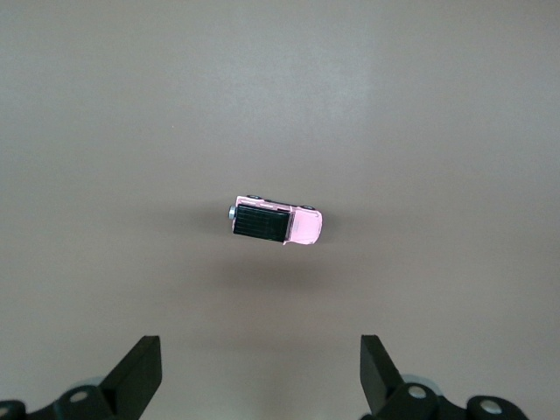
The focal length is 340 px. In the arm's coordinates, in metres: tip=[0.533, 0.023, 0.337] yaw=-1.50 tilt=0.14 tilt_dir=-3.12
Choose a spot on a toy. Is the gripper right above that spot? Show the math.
Toy: at (265, 219)
Where the gripper would land: (276, 208)
Offset right in the picture ~ -0.014 m
Offset up in the picture ~ -0.013 m
Picture right, in the arm's axes = (cos(yaw), sin(yaw)) = (cos(-1.50), sin(-1.50)) = (0.071, -0.997)
Picture up, in the arm's axes = (-sin(yaw), cos(yaw)) = (0.997, 0.071)
Move = offset right * picture right + offset up * picture up = -0.014 * (0.071, -0.997) + (-0.013) * (0.997, 0.071) = (-0.014, 0.013) m
Goal = tip + move = (0.533, 0.023) + (-0.014, 0.013) = (0.519, 0.036) m
Distance to move = sqrt((-0.014)**2 + 0.013**2) = 0.019 m
Lined up (within 0.02 m)? 0.019 < 0.02, so yes
